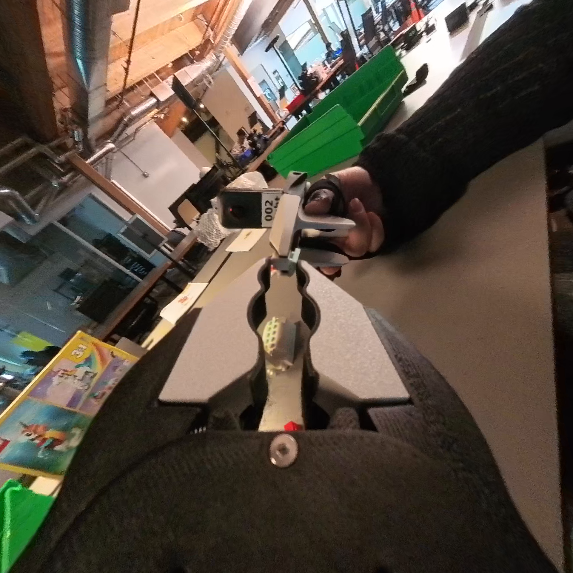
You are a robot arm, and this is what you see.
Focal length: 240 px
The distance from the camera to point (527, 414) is 0.4 ft.
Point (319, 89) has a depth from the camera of 12.1 ft.
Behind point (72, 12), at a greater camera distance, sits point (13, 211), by 5.5 ft.
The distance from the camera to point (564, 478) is 0.4 ft.
